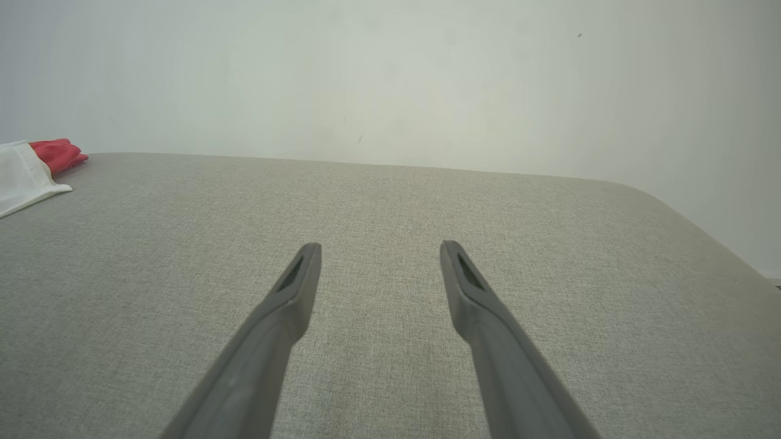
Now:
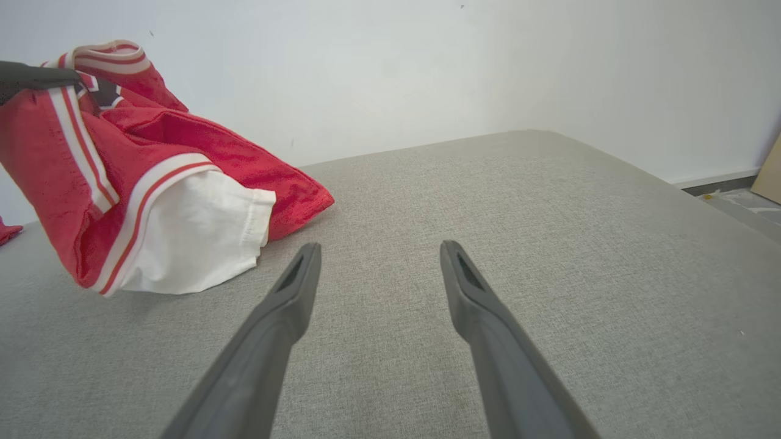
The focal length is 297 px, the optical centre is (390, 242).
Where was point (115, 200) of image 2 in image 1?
moved
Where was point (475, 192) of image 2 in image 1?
[567, 249]
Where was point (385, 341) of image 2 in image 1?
[450, 414]
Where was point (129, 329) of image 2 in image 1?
[169, 308]
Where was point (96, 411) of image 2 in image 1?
[117, 396]
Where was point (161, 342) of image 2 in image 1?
[201, 334]
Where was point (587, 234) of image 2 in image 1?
[699, 340]
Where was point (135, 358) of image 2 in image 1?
[169, 345]
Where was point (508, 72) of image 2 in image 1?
[609, 116]
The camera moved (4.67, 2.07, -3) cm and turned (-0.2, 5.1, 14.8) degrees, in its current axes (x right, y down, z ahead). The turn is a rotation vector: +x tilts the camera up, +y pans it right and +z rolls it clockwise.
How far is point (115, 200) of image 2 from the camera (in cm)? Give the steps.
Match in image 1: it moved, so can't triangulate
Depth ≈ 20.6 cm
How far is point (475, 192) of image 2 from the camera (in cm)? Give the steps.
Match in image 1: (567, 249)
Lens distortion: small
Without the rotation = (567, 249) rotated by (0.2, -5.1, -14.8) degrees = (529, 208)
Parallax in x = 529 − 475 = 54 px
Pixels from centre = 529 − 390 = 139 px
Depth = (focal length × move right − pixels from centre × move ahead) ÷ parallax = (297 × 4.67 − 139 × (-3)) ÷ 54 = (1386.99 − (-417)) ÷ 54 = 1803.99 ÷ 54 = 33.4 cm
